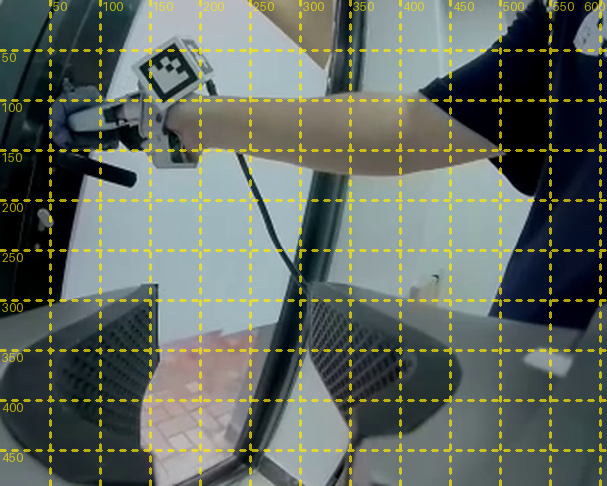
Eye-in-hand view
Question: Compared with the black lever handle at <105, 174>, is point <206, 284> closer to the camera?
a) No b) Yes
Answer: a

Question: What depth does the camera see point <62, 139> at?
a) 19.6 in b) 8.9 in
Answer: b

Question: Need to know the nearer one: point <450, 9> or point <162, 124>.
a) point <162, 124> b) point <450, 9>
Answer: a

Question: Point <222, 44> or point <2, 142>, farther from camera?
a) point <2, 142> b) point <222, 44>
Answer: b

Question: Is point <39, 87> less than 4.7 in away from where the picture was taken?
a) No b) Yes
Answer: a

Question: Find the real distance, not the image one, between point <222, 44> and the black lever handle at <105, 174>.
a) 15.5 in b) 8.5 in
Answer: a

